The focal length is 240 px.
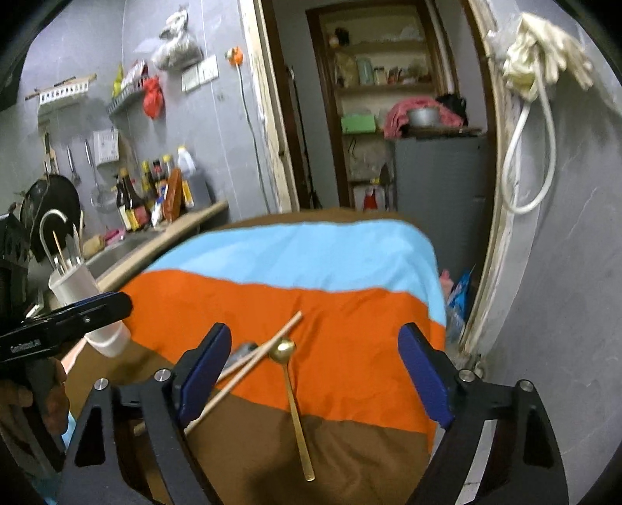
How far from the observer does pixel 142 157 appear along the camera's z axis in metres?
0.832

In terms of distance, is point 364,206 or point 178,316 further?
point 364,206

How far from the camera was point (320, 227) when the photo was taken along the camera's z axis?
40.1cm

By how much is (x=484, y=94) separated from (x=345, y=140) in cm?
142.6

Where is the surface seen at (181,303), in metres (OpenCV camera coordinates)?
(-0.191, 0.060, 0.308)

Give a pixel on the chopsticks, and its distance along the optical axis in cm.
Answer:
(259, 356), 21.4 cm

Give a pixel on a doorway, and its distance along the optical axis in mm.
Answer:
(388, 117), 1437 mm

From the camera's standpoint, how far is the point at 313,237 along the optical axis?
0.385 m

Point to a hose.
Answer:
[551,142]

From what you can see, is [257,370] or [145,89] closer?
[257,370]

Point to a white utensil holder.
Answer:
(76, 285)

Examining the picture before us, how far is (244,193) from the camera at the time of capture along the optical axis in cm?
79.0

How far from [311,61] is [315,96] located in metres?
0.324

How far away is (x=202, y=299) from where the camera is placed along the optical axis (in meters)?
0.309

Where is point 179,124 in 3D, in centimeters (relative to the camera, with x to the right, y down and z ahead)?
(-51.4, -52.9, 70.2)

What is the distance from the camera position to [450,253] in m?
1.031

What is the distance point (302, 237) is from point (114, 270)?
0.527 metres

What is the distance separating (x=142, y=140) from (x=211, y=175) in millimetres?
471

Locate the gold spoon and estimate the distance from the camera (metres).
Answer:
(283, 351), 0.217 metres

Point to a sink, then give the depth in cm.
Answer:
(124, 249), 74.4 cm

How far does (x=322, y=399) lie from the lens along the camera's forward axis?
0.173m

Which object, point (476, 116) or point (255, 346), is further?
point (476, 116)

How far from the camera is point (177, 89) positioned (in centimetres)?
61.9
